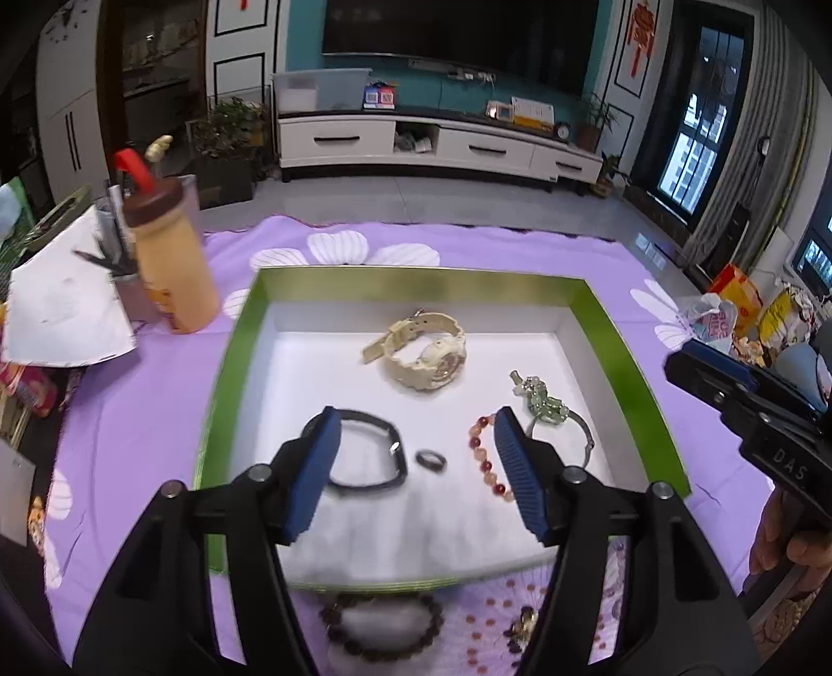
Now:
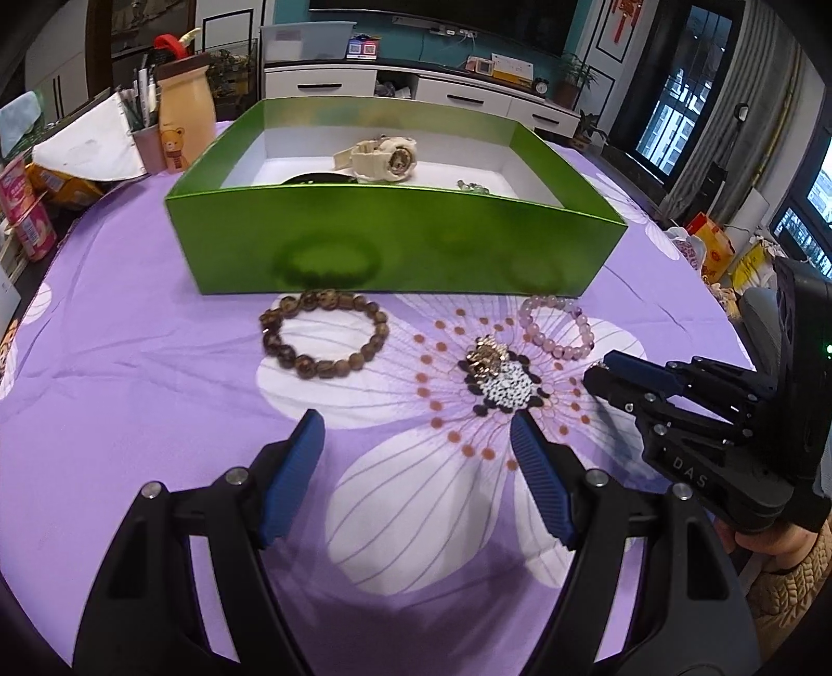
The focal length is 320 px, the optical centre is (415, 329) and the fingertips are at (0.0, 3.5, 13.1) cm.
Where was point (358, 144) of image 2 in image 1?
[391, 330]
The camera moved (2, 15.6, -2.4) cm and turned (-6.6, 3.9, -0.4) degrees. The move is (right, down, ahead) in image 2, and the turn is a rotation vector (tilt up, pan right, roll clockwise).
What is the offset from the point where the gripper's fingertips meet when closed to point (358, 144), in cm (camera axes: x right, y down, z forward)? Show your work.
In image 1: (391, 330)
Lens distortion: too large to triangulate
Estimated depth ≈ 27.6 cm
Right of the camera ≈ -5.8 cm
Down from the camera ≈ -18.4 cm
Offset = (right, down, depth) - fingertips = (-5.8, -18.4, 27.6) - (0.0, 3.5, 13.1) = (-5.8, -21.9, 14.5) cm
Between the fingers? no
